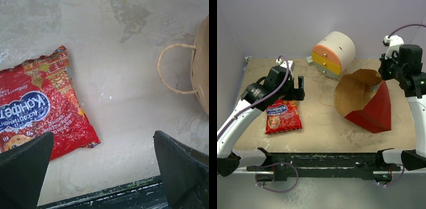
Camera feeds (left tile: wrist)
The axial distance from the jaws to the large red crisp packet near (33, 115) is 133mm.
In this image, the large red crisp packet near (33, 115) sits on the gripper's left.
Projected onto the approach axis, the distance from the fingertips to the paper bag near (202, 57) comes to 203mm.
